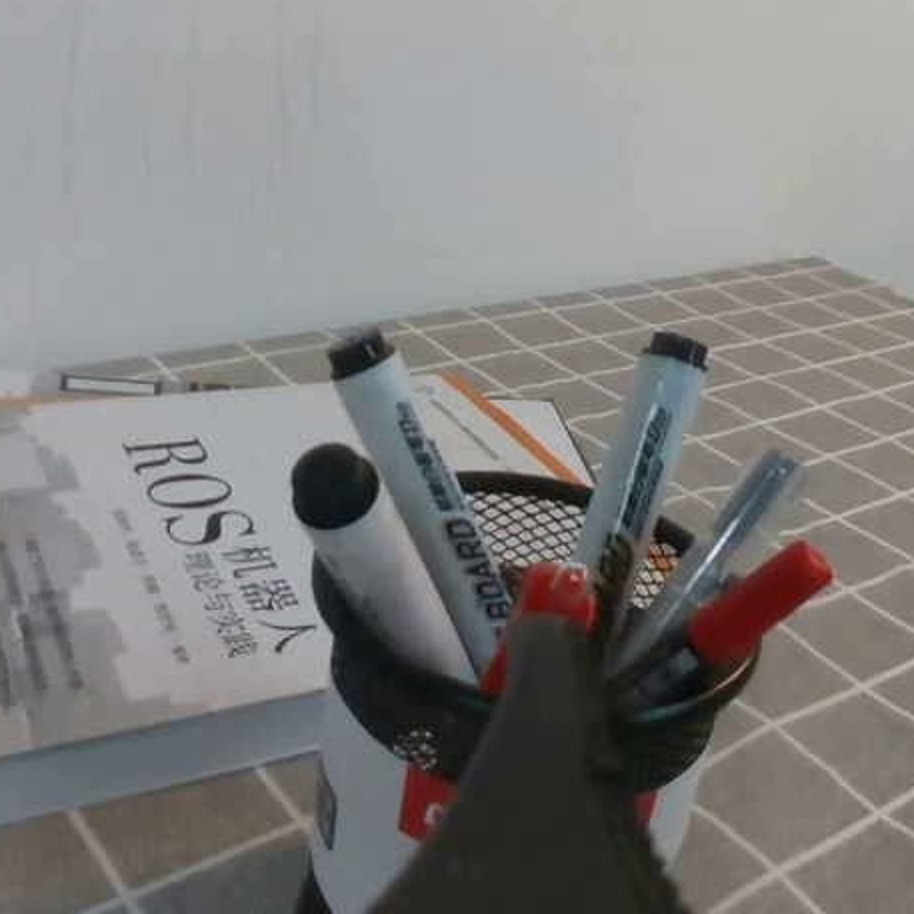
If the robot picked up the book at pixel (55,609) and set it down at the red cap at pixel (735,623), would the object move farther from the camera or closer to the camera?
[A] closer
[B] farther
A
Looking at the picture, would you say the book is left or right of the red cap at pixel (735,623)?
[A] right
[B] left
B
